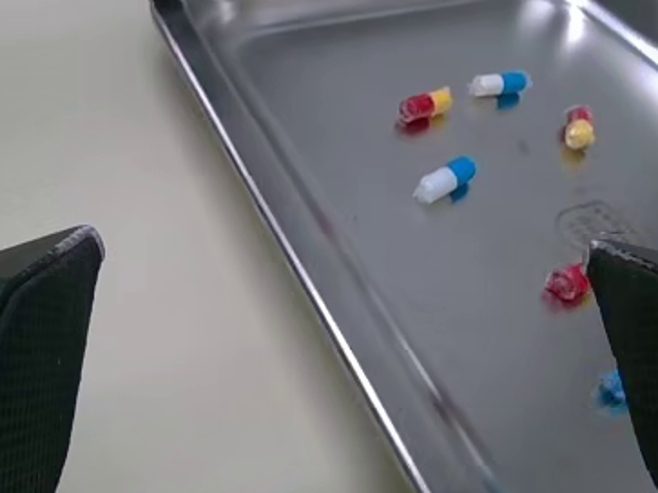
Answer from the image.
> Guess how far the point at [579, 115] is from the lens. Use mm. Answer in a sentence.
The z-distance from the camera to the point at [579, 115] is 242 mm.
> Compute the depth of the point at [154, 216] in camera coordinates. Use mm. Answer in a sentence.
From the lens, the point at [154, 216] is about 194 mm away.
> Estimate the camera's range to the point at [633, 318]. Use mm. Answer in a sentence.
The z-distance from the camera to the point at [633, 318] is 91 mm.
> The point at [67, 142] — depth (mm)? Answer in a sentence.
The point at [67, 142] appears at a camera distance of 211 mm.
> Can you tell me whether the point at [387, 207] or the point at [62, 394] is closer to the camera? Answer in a sentence.
Of the point at [387, 207] and the point at [62, 394], nearest the camera position is the point at [62, 394].
> Find the depth of the point at [503, 247]. Use mm. Answer in a sentence.
The point at [503, 247] lies at roughly 203 mm from the camera.
